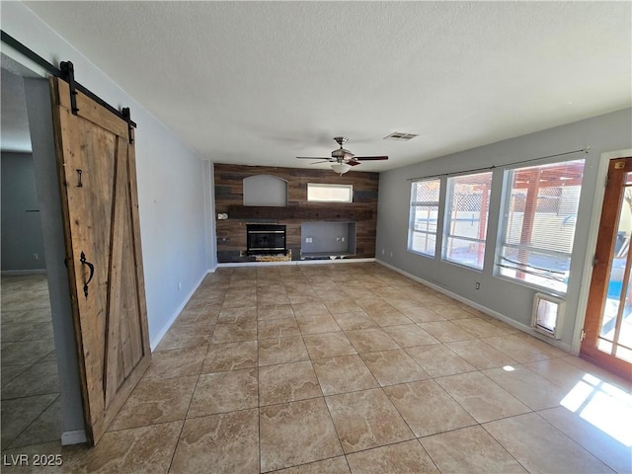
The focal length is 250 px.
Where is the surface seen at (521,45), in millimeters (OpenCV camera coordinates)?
(1209, -1122, 1442)

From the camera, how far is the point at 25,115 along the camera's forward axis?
291 centimetres

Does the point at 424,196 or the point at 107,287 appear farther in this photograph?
the point at 424,196

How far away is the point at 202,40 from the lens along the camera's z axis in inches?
57.0

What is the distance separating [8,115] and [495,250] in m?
6.36

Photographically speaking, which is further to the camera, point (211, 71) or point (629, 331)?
point (629, 331)

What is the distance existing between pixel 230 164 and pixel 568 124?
577 cm

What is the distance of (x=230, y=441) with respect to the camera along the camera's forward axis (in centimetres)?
163

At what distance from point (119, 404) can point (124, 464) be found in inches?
20.4

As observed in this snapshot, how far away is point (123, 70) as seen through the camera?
5.90ft

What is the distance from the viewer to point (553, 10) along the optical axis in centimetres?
118

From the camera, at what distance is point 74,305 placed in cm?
145

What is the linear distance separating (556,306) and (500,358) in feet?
3.23

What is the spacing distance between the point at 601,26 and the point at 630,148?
1769 millimetres

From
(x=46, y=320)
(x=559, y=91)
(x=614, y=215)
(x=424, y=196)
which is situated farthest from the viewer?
(x=424, y=196)

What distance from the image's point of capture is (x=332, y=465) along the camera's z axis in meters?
1.49

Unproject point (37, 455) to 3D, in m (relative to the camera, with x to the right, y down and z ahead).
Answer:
(-1.72, 1.35, 1.51)

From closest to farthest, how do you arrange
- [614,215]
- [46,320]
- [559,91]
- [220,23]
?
[220,23] < [559,91] < [614,215] < [46,320]

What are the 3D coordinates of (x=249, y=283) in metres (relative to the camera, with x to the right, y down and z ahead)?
(-1.33, 0.94, 4.91)

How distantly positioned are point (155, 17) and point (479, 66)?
1.97m

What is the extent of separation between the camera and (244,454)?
155 cm

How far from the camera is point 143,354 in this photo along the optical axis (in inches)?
89.4
